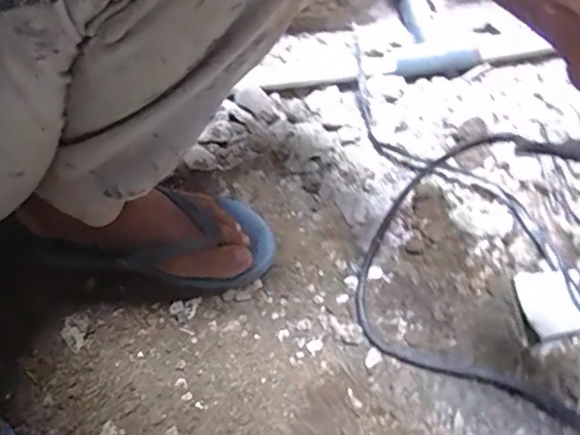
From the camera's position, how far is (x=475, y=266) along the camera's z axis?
1.738 ft

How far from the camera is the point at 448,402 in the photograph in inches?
18.25

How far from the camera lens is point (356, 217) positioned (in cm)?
55.7

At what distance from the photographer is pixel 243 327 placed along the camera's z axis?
0.495m

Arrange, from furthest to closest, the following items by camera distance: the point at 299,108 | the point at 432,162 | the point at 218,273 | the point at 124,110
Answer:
the point at 299,108
the point at 432,162
the point at 218,273
the point at 124,110

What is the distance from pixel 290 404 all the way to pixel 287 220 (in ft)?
0.612

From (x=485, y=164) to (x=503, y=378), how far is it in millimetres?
234

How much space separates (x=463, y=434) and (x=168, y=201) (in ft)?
1.092

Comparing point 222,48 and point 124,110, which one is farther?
point 124,110

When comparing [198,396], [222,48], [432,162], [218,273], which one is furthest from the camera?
[432,162]

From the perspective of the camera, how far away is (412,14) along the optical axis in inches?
26.73

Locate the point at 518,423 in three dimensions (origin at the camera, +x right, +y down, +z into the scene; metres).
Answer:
(0.186, 0.169, 0.461)

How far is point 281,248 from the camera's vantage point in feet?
1.809

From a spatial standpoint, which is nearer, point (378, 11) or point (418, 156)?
point (418, 156)

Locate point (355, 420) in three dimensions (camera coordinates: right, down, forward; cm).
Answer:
(5.5, 17.2, 46.7)

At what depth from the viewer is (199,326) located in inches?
19.55

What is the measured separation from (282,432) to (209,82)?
0.295 m

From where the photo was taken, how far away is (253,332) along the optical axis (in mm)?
493

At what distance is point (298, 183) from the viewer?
584 mm

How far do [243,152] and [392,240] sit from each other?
0.629 feet

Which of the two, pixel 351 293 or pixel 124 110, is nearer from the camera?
pixel 124 110

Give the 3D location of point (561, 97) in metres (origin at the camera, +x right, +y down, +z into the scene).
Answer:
(0.303, -0.135, 0.632)

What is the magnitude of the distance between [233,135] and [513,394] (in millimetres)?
378
